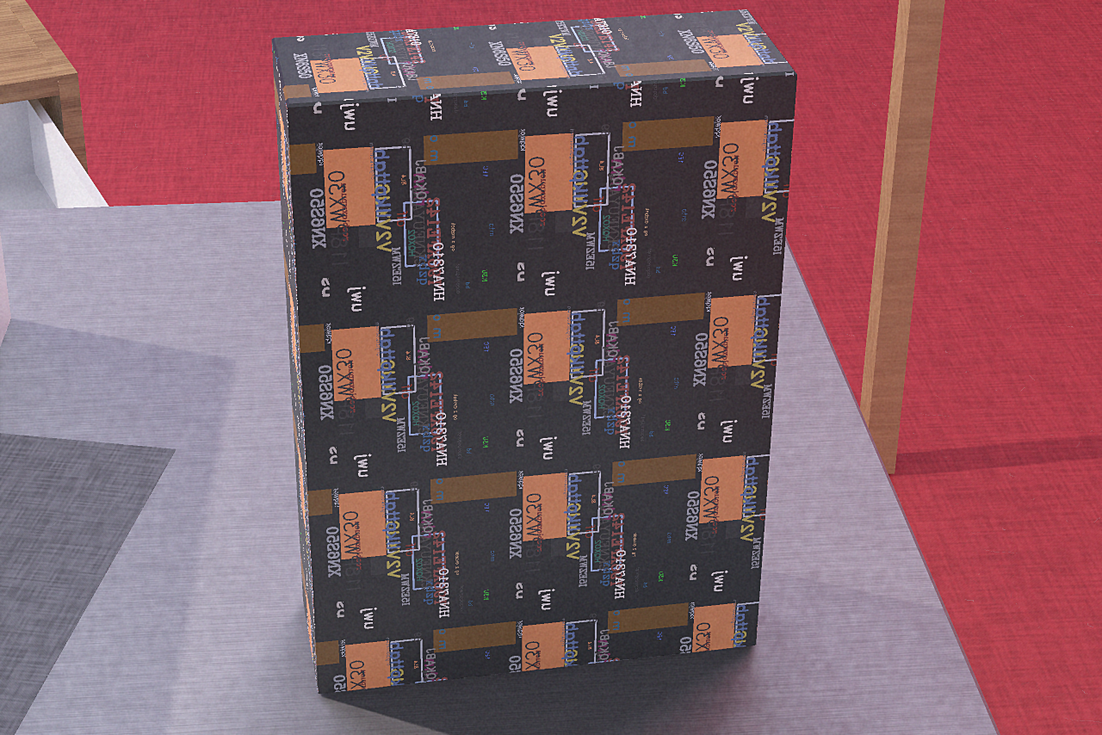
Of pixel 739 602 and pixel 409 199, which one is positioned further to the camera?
pixel 739 602

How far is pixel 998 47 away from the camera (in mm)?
3328

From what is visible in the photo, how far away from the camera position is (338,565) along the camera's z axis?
0.715m

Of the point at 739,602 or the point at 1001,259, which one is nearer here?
the point at 739,602

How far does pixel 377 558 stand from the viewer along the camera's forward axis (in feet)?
2.350

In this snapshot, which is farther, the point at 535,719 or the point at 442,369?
the point at 535,719

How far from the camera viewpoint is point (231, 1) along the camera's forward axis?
346.5 cm

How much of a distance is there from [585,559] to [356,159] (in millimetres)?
169

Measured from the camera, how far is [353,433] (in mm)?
691

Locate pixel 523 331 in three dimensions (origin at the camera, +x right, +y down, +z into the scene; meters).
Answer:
(-0.009, -0.011, 0.684)

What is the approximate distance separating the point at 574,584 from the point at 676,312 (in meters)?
0.107

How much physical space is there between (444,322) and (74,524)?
0.223 metres

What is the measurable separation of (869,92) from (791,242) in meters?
0.517

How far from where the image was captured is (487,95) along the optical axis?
0.642 metres

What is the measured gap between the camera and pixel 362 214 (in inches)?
25.72

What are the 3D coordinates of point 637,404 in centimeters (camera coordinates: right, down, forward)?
(2.8, 1.2, 70.6)

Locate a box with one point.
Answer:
[531,338]

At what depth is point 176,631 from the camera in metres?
0.770
